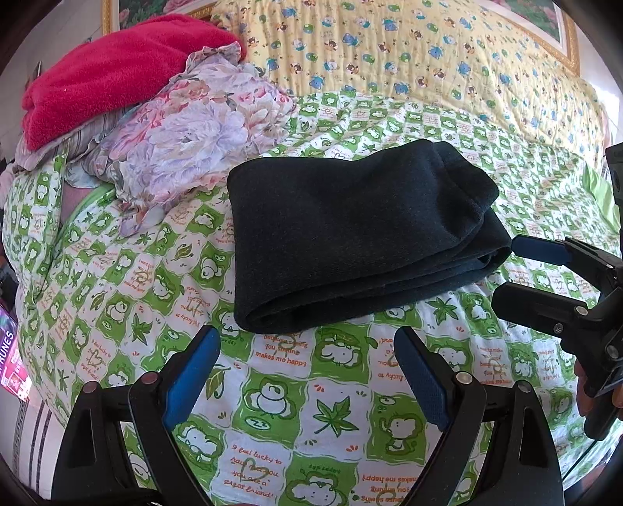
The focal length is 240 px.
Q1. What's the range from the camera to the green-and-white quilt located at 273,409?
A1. About 123mm

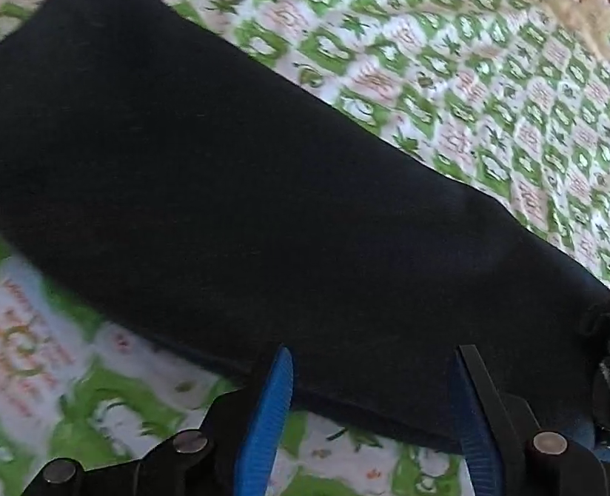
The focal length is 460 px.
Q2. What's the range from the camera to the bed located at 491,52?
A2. About 428mm

